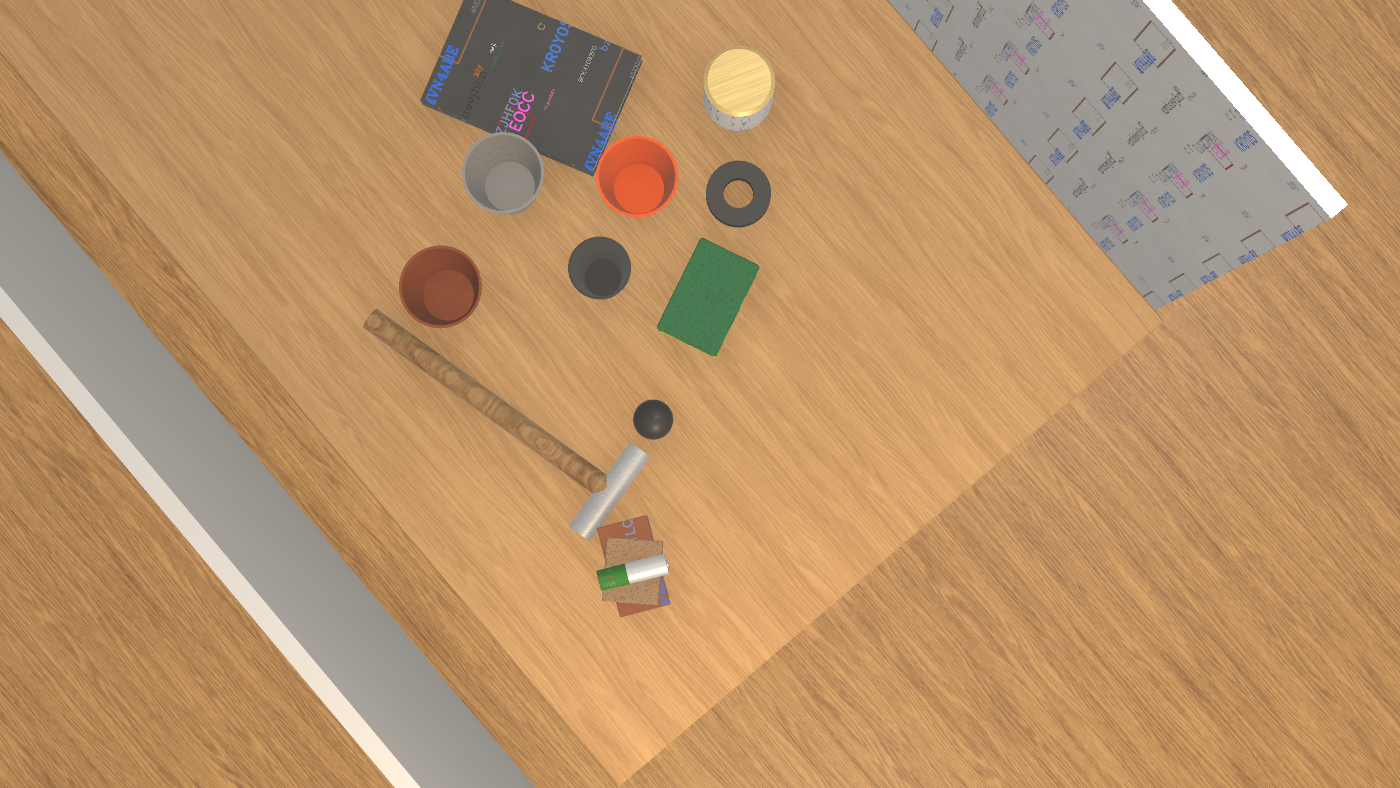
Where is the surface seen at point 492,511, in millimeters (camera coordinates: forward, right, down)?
(3008, -221, 125)

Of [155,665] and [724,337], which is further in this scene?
[155,665]

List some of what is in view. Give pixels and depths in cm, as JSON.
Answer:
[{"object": "box", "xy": [628, 554], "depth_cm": 283.9}, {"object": "cup", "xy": [503, 173], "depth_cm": 302.4}]

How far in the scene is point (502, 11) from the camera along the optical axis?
9.861ft

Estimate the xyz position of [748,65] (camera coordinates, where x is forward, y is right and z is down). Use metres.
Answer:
(2.924, 0.050, -0.340)

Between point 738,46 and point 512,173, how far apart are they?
28.7cm

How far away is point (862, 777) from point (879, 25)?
1176mm

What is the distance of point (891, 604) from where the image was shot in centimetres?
379.7

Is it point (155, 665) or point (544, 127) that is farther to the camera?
point (155, 665)

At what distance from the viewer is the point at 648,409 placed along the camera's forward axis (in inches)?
117.11

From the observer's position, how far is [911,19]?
3.63 meters

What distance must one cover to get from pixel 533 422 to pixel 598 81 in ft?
1.21

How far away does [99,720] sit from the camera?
378.7 centimetres

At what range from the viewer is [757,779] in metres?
3.78

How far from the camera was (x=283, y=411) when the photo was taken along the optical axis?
12.501 ft

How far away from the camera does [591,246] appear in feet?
9.65

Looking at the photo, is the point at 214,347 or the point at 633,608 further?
the point at 214,347

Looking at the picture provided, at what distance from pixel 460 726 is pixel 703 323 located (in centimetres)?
81.2
